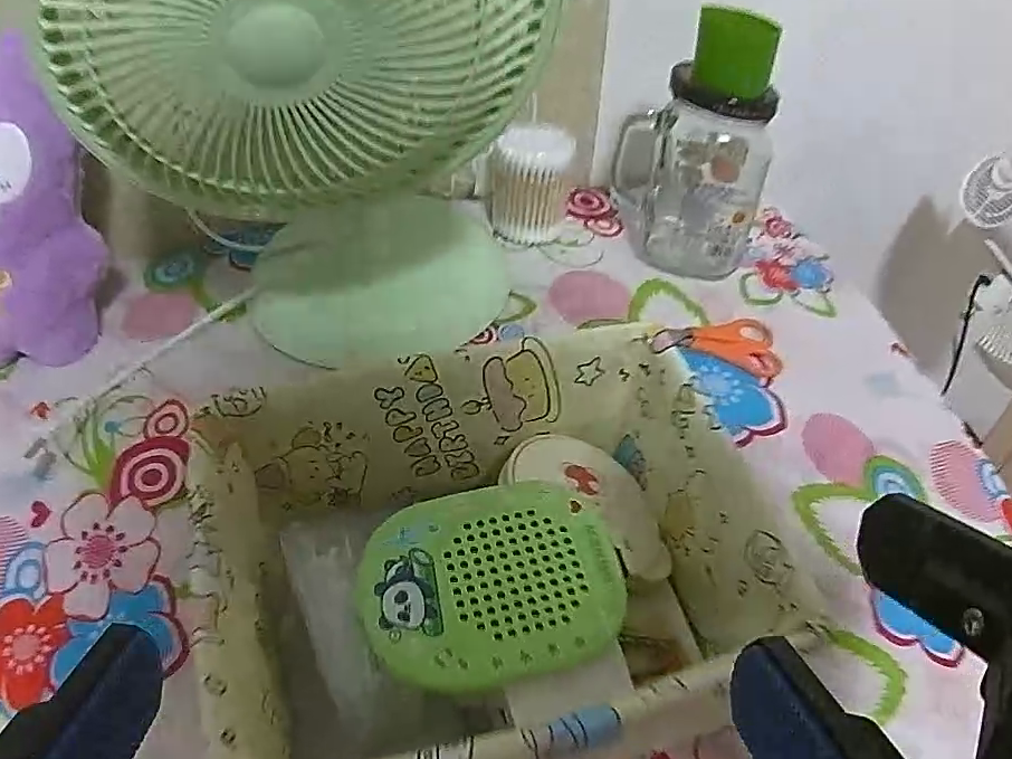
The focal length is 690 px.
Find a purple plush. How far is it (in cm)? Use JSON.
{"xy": [15, 249], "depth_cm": 35.0}
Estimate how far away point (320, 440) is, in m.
0.28
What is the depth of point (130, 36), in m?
0.20
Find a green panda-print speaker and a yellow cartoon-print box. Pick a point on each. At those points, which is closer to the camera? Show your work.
Green panda-print speaker: pixel (486, 588), depth: about 23.1 cm
Yellow cartoon-print box: pixel (423, 426), depth: about 28.5 cm
Comparison: 23.1 < 28.5
Closer to the camera: green panda-print speaker
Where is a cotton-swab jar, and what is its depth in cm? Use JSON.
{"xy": [530, 159], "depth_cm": 43.1}
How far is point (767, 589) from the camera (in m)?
0.22
